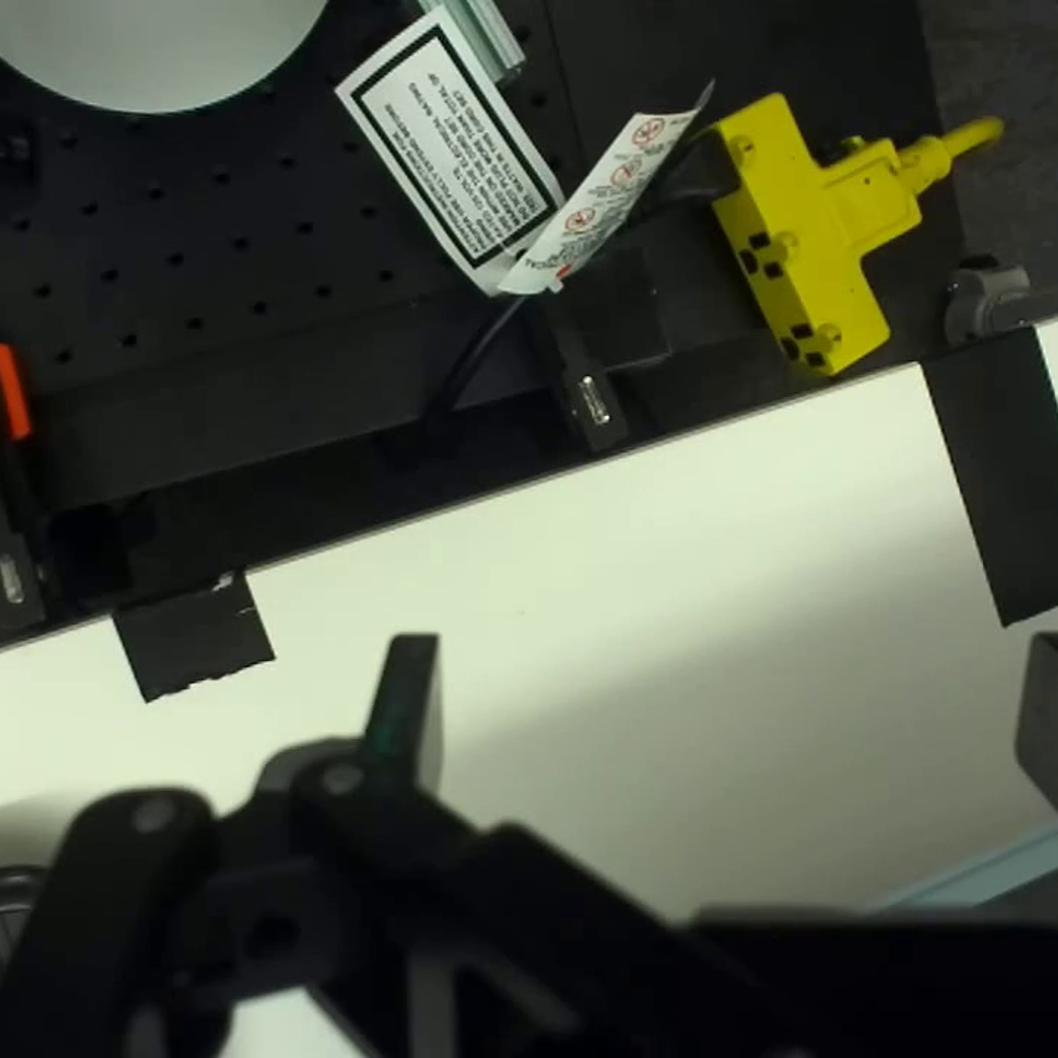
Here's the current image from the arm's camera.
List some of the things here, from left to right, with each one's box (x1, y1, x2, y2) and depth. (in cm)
- black tape strip: [113, 573, 275, 701]; 39.9 cm
- white paper tag: [337, 6, 563, 292]; 43.3 cm
- black clamp: [528, 297, 629, 453]; 43.2 cm
- yellow power splitter: [713, 94, 1004, 375]; 42.4 cm

